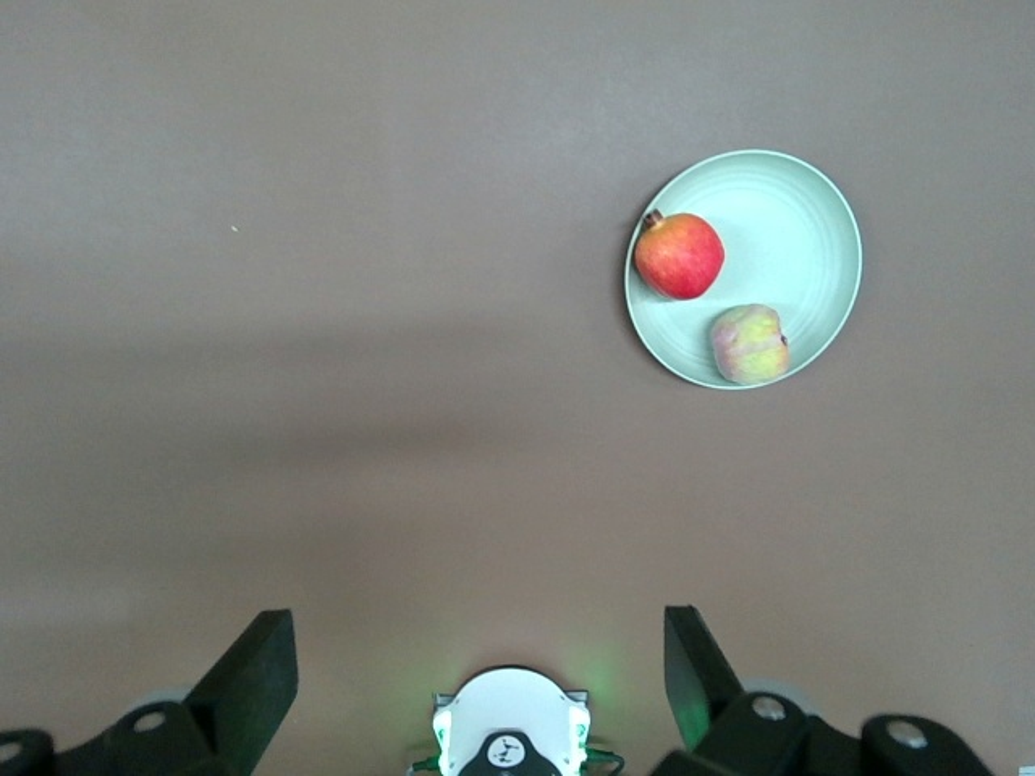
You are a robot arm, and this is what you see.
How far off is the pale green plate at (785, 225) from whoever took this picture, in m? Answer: 0.601 metres
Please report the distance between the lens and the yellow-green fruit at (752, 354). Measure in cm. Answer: 56.9 centimetres
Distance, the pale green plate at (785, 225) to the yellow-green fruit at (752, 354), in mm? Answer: 138 millimetres
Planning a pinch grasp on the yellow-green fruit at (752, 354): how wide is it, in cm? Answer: 6.1 centimetres
